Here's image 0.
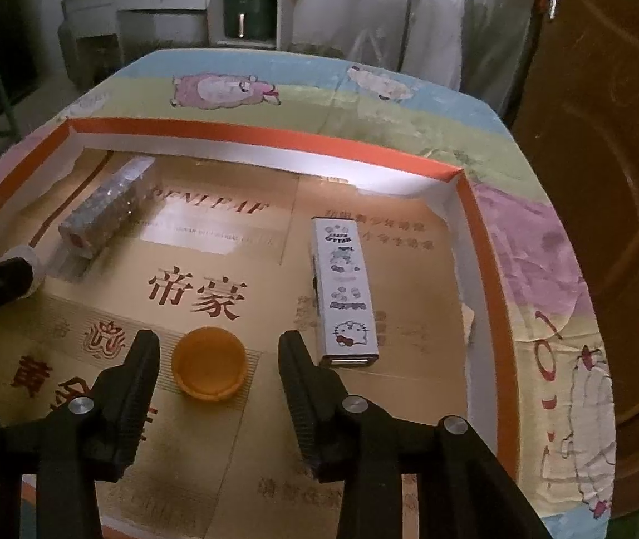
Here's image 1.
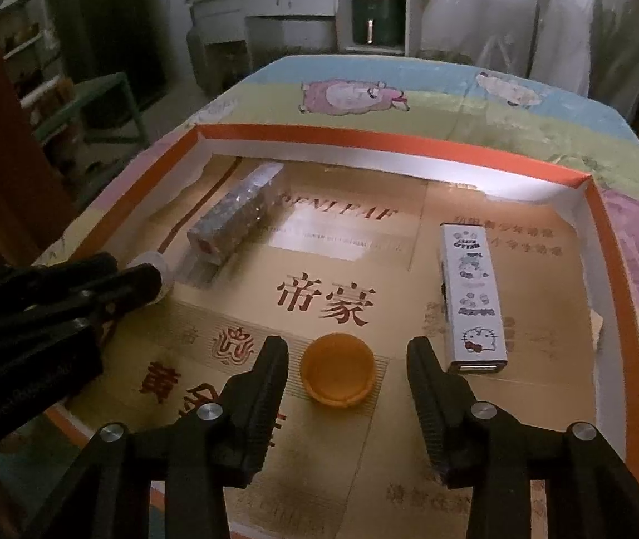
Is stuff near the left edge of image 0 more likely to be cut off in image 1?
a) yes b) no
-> b) no
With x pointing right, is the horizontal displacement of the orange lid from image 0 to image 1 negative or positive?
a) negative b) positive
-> b) positive
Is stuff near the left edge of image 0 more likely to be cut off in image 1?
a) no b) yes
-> a) no
